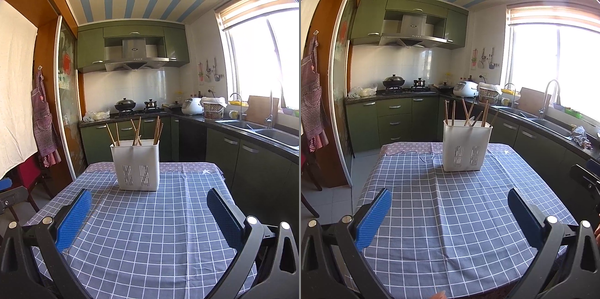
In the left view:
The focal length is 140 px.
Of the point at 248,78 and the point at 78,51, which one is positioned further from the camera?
the point at 78,51

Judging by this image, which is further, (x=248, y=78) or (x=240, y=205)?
(x=248, y=78)

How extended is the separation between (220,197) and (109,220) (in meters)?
0.326

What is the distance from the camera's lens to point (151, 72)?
2.214 metres

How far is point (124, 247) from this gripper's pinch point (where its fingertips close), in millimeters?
218

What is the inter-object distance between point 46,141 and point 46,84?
0.580 metres

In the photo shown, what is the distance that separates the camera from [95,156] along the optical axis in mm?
1931

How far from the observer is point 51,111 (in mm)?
1106

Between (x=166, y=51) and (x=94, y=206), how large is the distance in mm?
2245

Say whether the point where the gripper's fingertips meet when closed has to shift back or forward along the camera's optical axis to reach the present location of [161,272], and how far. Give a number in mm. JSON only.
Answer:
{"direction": "forward", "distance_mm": 59}

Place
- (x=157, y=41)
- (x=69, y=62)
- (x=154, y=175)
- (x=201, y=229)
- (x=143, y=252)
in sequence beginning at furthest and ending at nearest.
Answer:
(x=157, y=41) > (x=69, y=62) > (x=154, y=175) > (x=201, y=229) > (x=143, y=252)

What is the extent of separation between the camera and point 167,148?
213.3 centimetres

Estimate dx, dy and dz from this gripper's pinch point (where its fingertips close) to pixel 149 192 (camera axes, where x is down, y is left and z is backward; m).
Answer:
(0.101, -0.002, -0.311)

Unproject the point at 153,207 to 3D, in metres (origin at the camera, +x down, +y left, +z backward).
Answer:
(0.162, -0.010, -0.374)

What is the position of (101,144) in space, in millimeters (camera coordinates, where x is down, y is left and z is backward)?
(-73, 661, -1890)

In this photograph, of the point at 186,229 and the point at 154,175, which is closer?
the point at 186,229

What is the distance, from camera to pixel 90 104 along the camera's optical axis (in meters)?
2.147

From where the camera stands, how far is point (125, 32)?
5.125 feet

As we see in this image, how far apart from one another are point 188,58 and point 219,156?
177.1 cm

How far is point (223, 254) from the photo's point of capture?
20.0cm

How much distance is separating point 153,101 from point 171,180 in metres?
1.880

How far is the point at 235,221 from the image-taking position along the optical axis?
0.213ft

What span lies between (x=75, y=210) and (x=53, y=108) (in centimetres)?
141.8

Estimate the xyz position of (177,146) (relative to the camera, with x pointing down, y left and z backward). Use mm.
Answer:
(-40, -381, -1928)

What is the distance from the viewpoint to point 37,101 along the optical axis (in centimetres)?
100.3

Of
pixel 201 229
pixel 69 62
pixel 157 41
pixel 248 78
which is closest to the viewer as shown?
pixel 201 229

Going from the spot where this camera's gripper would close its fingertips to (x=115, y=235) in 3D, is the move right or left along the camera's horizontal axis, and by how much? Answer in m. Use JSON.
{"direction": "left", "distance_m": 0.079}
